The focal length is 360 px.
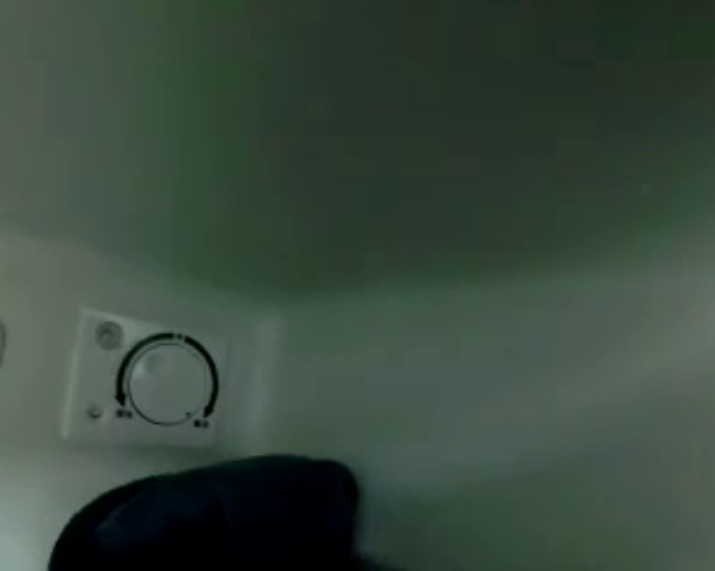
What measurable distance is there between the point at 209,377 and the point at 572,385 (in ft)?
0.440

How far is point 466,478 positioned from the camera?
9.5 cm

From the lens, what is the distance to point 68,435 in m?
0.099

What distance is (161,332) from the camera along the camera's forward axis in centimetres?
13.5

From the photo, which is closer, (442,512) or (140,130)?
(140,130)

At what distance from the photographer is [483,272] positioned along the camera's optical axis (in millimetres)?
111

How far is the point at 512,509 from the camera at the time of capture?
0.084m

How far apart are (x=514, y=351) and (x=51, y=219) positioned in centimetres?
14.9

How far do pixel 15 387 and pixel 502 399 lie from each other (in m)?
0.162

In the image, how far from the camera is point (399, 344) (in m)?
0.125

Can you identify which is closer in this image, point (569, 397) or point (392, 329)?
point (569, 397)

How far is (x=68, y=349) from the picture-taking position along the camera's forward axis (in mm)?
107

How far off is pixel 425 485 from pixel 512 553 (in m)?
0.032

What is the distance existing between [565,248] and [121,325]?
0.497ft

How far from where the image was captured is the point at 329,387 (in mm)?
140

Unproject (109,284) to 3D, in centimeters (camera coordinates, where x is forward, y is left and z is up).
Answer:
(12.2, 9.5, 0.5)

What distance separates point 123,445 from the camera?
114 mm

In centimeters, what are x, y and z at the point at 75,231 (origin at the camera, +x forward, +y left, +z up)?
(10.4, 9.5, 2.4)

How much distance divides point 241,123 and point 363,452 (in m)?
0.107

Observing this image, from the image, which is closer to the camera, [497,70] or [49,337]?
[497,70]

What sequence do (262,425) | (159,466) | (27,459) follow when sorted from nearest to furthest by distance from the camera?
(27,459)
(159,466)
(262,425)

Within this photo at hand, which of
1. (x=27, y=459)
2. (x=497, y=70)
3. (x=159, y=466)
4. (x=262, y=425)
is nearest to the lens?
(x=497, y=70)

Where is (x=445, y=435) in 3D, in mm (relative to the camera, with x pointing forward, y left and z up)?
(104, -28, -43)
